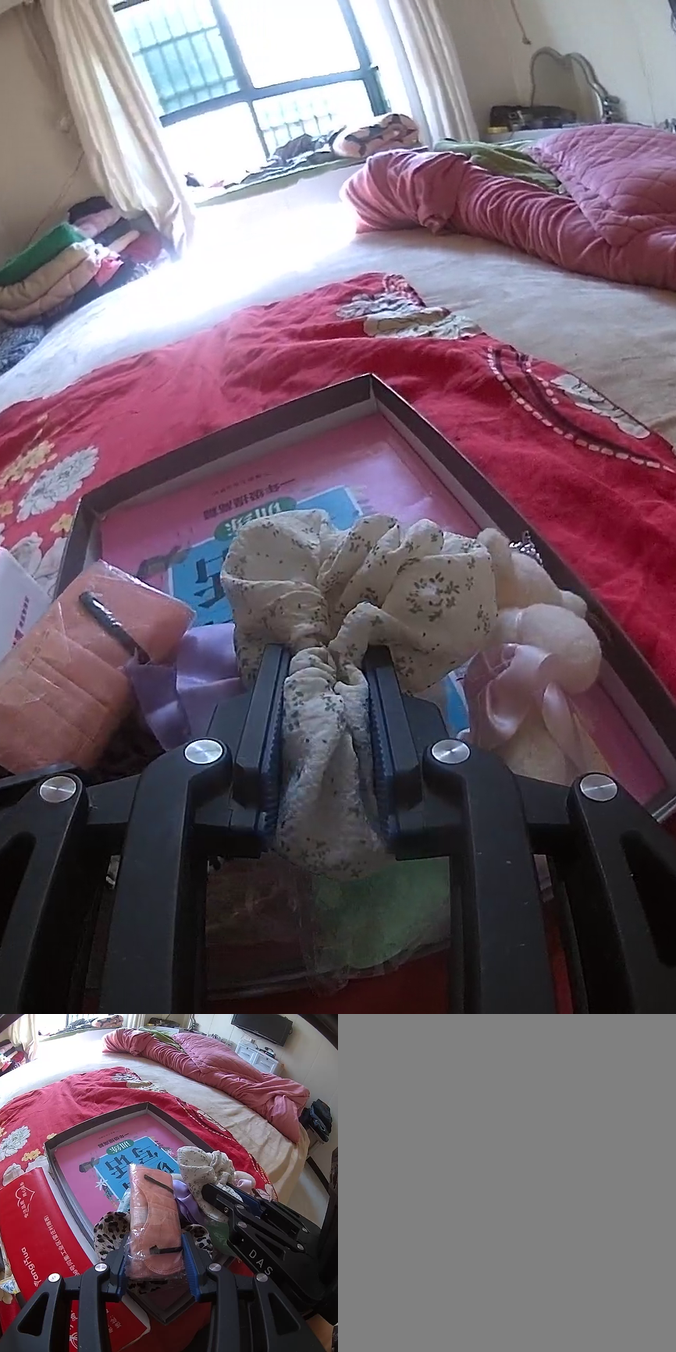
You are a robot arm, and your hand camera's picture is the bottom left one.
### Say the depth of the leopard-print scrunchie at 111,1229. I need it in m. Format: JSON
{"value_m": 0.118}

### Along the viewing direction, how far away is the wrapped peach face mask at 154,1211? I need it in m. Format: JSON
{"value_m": 0.111}

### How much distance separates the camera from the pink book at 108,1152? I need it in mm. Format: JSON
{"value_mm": 246}

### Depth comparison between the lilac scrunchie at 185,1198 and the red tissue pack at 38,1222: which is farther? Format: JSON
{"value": "lilac scrunchie"}

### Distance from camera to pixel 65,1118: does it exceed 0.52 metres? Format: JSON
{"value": false}

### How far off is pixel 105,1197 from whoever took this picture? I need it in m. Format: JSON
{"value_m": 0.201}

